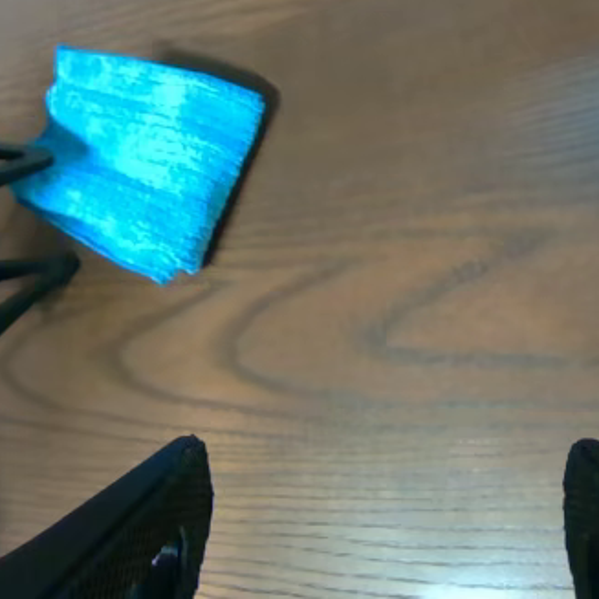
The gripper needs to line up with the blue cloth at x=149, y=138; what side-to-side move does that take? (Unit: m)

0.145m to the left

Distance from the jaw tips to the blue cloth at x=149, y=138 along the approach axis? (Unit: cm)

about 29.2cm

